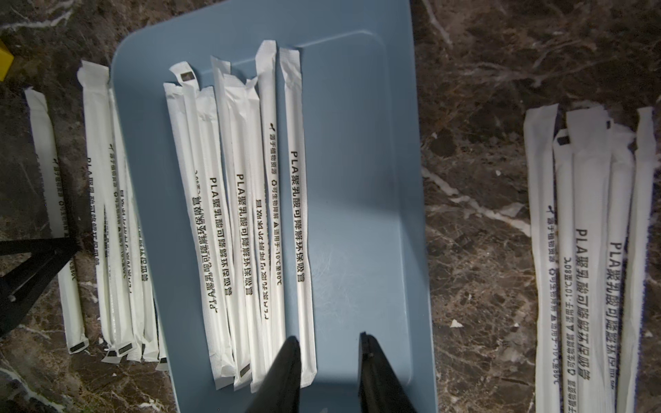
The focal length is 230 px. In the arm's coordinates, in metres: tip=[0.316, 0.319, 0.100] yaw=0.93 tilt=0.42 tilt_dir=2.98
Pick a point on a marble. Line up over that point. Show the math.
Marble: at (506, 56)
Where the gripper would land: (350, 274)
Error right in the image ≈ 0.094 m
Error up in the image ≈ 0.135 m
Image right, in the arm's axes = (cos(yaw), sin(yaw)) = (cos(0.93), sin(0.93)) = (0.598, 0.802)
Image up, in the arm's axes = (-sin(yaw), cos(yaw)) = (-0.802, 0.598)
Move = error right × image right + error up × image up = 0.094 × (0.598, 0.802) + 0.135 × (-0.802, 0.598) = (-0.052, 0.156) m
New position = tip + move = (0.316, 0.319) + (-0.052, 0.156) = (0.264, 0.475) m
Length of the move = √((-0.052)² + 0.156²) = 0.164 m
Lined up to begin with (within 0.02 m)? 0.164 ≥ 0.02, so no
